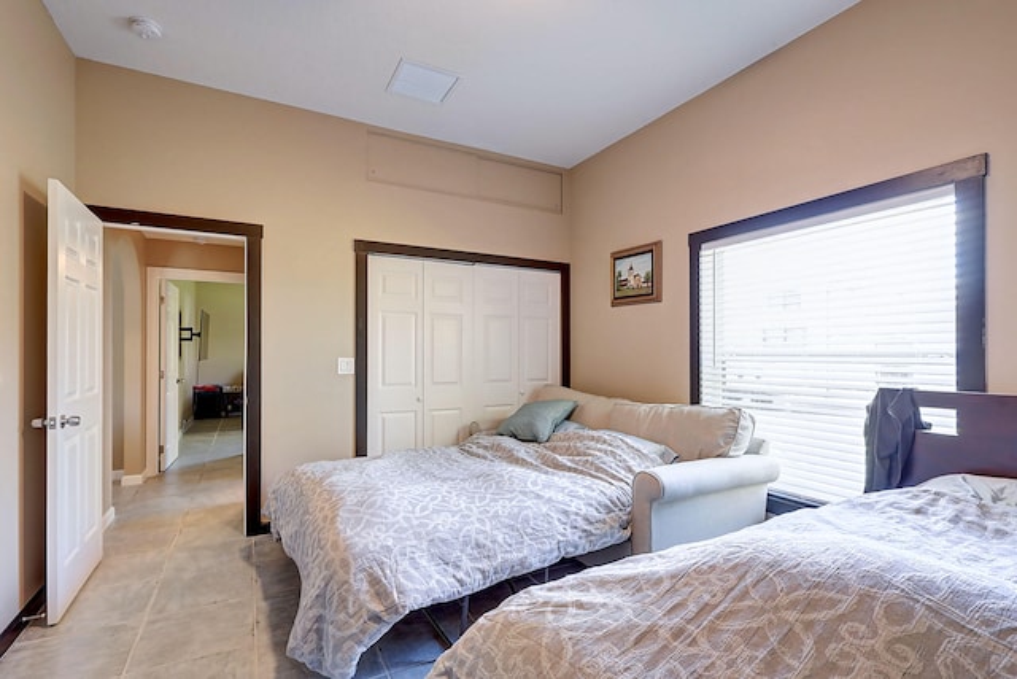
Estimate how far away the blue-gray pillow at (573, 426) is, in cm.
343.0
